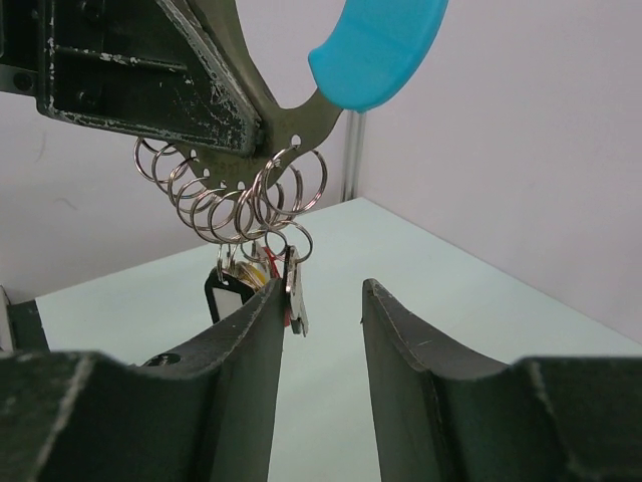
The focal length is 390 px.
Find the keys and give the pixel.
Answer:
(229, 291)

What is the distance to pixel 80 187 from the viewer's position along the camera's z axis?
0.626m

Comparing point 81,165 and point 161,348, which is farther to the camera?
point 81,165

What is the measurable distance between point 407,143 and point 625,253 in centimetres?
44.3

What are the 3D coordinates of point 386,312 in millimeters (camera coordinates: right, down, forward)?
(16, 19, 106)

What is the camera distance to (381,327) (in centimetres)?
9.8

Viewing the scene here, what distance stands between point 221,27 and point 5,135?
0.582m

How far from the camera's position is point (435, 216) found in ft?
2.762

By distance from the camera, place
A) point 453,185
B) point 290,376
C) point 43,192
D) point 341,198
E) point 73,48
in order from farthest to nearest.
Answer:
point 341,198
point 453,185
point 43,192
point 290,376
point 73,48

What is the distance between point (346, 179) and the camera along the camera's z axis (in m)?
0.989

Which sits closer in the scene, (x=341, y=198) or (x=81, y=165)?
(x=81, y=165)

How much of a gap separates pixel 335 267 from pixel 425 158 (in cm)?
30.8

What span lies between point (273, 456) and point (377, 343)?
372 millimetres

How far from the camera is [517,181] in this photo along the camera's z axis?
68.2cm

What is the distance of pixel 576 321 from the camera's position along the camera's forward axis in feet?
2.057

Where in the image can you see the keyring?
(294,213)

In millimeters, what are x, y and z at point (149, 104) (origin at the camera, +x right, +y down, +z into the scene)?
(-63, -50, 139)

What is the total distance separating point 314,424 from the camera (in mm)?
446

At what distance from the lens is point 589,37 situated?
543mm
